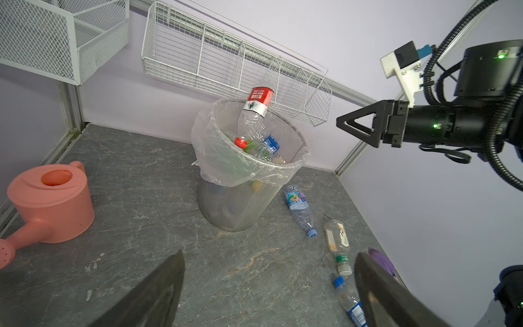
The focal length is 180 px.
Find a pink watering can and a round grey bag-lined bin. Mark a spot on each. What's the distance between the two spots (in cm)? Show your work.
Pink watering can: pixel (48, 192), depth ≈ 32.0 cm
Round grey bag-lined bin: pixel (242, 181), depth ≈ 37.3 cm
Gap across the image ≈ 33.4 cm
Depth gap = 37.3 - 32.0 = 5.3 cm
Straight-line distance = √(gap across the image² + depth gap²) = √(33.4² + 5.3²) = 33.8 cm
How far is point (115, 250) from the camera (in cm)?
40.0
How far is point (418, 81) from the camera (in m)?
0.264
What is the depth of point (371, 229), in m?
0.861
